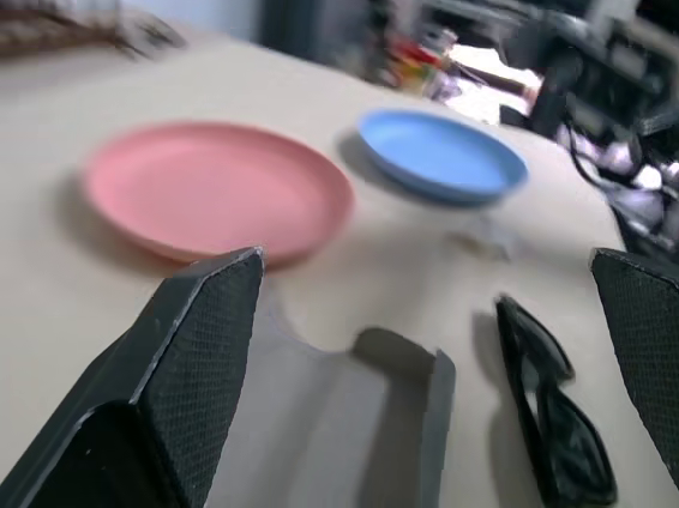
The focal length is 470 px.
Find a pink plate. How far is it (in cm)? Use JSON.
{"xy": [259, 171], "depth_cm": 40.9}
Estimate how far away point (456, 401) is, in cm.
26.3
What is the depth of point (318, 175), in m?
0.417
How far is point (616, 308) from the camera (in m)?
0.092
